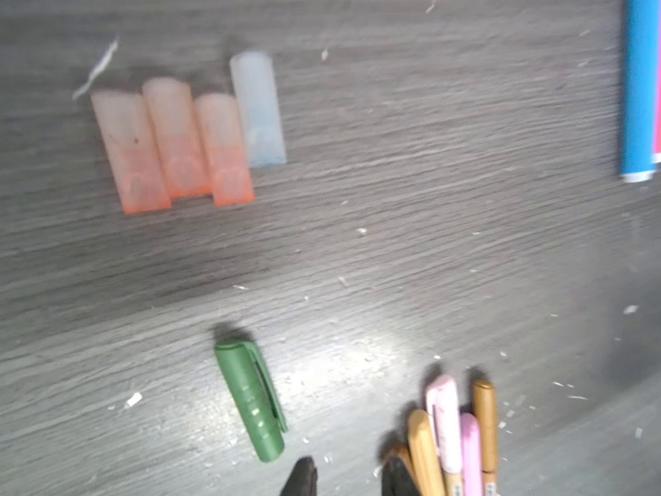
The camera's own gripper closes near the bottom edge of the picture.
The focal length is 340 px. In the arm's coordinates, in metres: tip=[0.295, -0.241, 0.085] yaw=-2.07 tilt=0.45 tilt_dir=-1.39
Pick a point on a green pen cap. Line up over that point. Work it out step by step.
Green pen cap: at (239, 356)
Where the gripper would land: (288, 371)
Gap right in the image ~ -0.023 m
Gap up in the image ~ 0.015 m
Image right, in the arm's axes = (cos(yaw), sin(yaw)) = (cos(-2.07), sin(-2.07)) = (-0.479, -0.878)
Image up, in the arm's axes = (-sin(yaw), cos(yaw)) = (0.878, -0.479)
Move = gap right * image right + gap up * image up = -0.023 * (-0.479, -0.878) + 0.015 * (0.878, -0.479) = (0.024, 0.013) m
Target = tip + move = (0.295, -0.241) + (0.024, 0.013) = (0.319, -0.228) m
Distance to move = sqrt(0.024**2 + 0.013**2) = 0.027 m
Already lined up (within 0.02 m)? 0.027 >= 0.02, so no
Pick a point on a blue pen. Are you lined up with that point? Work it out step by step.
Blue pen: at (643, 23)
Where the gripper would land: (288, 371)
Gap right in the image ~ 0.202 m
Gap up in the image ~ 0.168 m
Image right, in the arm's axes = (cos(yaw), sin(yaw)) = (cos(-2.07), sin(-2.07)) = (-0.479, -0.878)
Image up, in the arm's axes = (-sin(yaw), cos(yaw)) = (0.878, -0.479)
Move = gap right * image right + gap up * image up = 0.202 * (-0.479, -0.878) + 0.168 * (0.878, -0.479) = (0.051, -0.258) m
Target = tip + move = (0.295, -0.241) + (0.051, -0.258) = (0.346, -0.499) m
Distance to move = sqrt(0.051**2 + (-0.258)**2) = 0.263 m
Lined up (within 0.02 m)? 0.263 >= 0.02, so no
